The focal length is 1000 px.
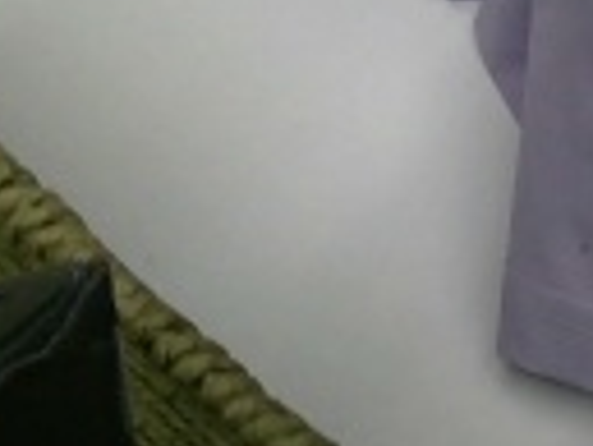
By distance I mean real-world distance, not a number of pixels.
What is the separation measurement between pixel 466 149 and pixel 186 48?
9.0 centimetres

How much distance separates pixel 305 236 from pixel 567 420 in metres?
0.085

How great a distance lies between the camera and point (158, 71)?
308 millimetres

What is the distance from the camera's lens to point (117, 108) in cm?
30.5

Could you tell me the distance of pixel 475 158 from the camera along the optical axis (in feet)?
0.889

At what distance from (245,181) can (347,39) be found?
0.173 feet

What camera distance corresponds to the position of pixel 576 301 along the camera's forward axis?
220 mm

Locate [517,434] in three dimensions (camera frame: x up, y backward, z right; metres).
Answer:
(-0.051, -0.234, 0.053)

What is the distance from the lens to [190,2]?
31.7 centimetres

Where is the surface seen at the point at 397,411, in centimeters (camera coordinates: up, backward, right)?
(-4.6, -24.4, 2.5)

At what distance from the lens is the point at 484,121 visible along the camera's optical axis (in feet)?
0.905

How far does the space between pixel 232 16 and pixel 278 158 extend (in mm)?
52

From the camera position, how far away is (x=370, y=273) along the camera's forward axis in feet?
0.862

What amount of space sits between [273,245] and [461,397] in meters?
0.066

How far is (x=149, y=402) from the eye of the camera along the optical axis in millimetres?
255

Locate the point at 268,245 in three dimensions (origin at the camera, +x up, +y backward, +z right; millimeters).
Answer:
(-6, -273, -6)

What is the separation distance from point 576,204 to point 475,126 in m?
0.063

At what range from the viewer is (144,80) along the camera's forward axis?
1.010ft
